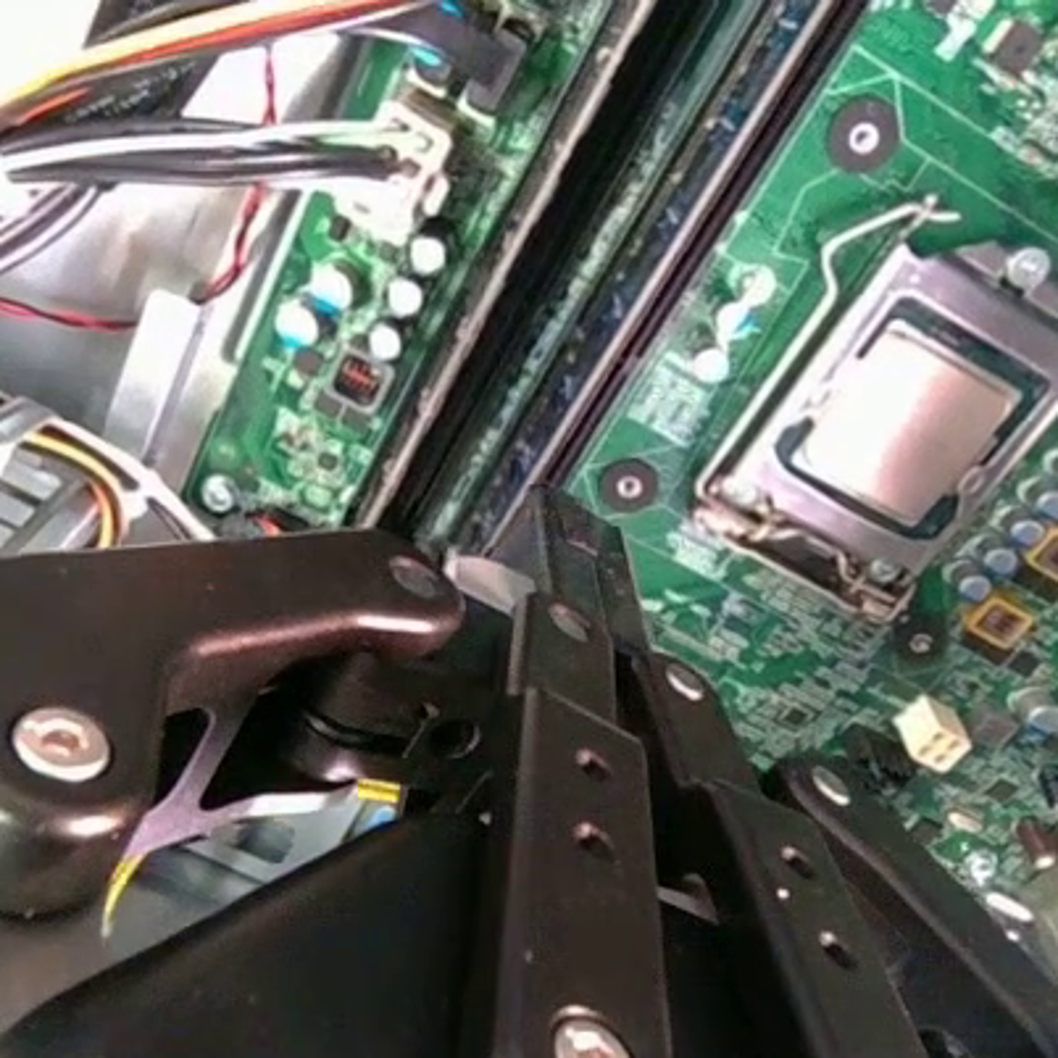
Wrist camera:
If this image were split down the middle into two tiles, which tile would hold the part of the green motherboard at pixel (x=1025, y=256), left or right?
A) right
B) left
A
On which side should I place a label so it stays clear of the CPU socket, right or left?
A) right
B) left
B
